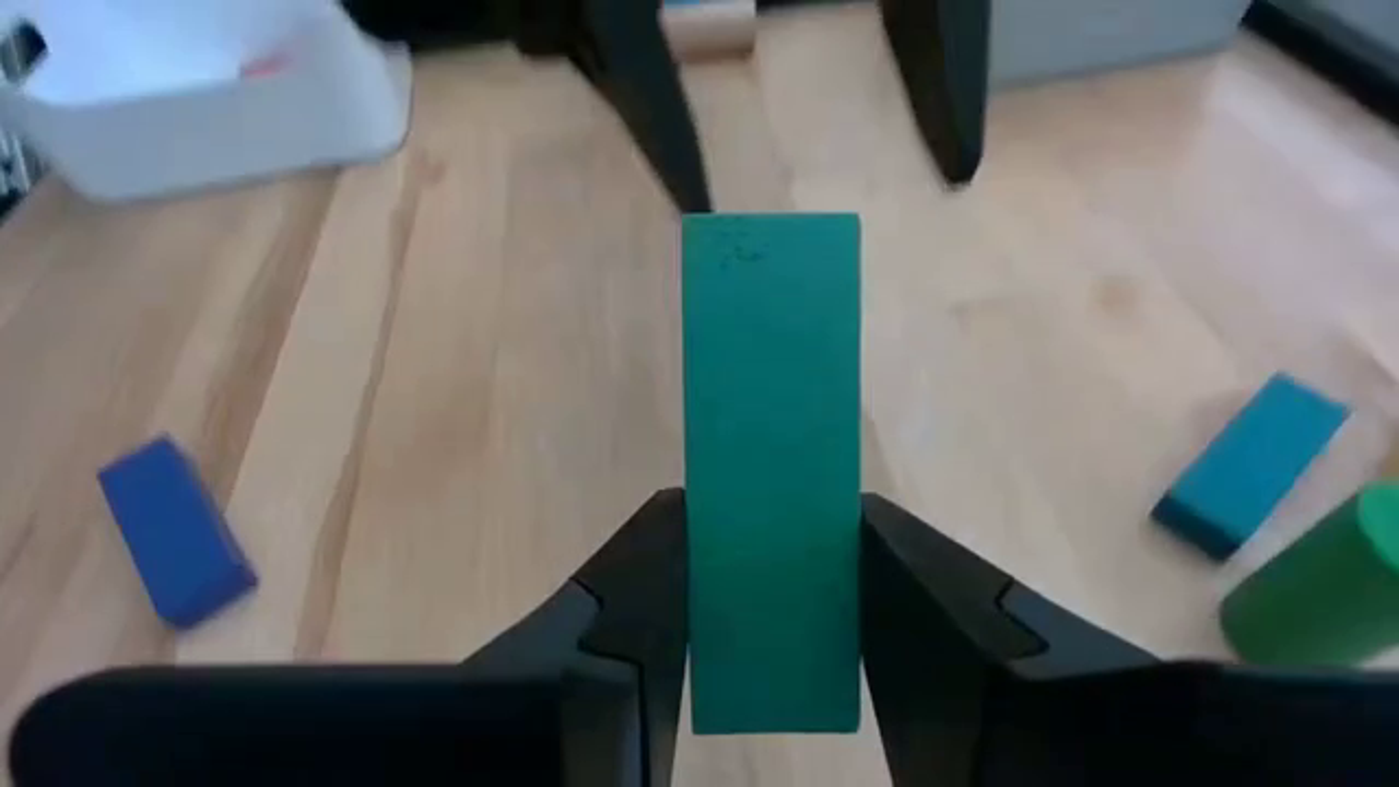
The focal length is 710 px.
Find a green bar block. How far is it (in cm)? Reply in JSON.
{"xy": [770, 276], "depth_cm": 9.5}
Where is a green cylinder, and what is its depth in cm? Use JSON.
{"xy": [1308, 615], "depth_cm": 17.4}
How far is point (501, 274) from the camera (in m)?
0.327
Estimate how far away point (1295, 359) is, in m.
0.260
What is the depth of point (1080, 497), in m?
0.231
